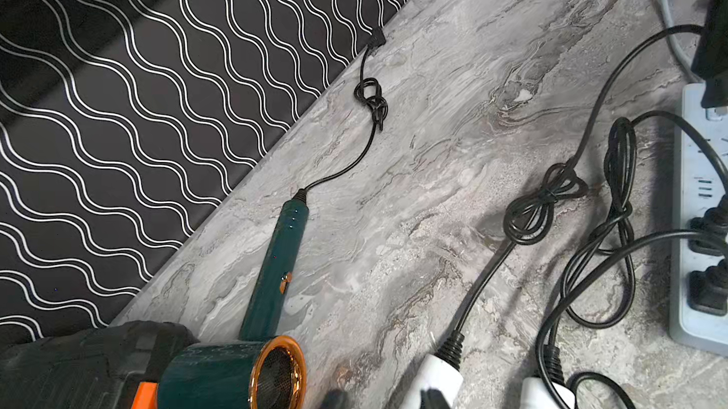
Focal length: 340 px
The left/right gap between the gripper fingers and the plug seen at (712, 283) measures 20.8 centimetres to the right.
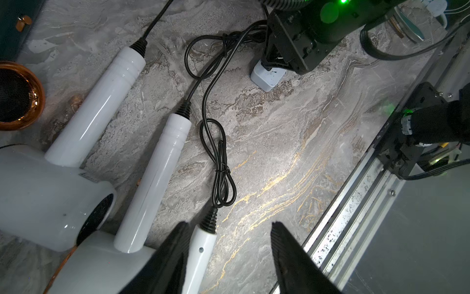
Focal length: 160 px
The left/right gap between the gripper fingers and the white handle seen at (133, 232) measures 11.5 centimetres to the left.
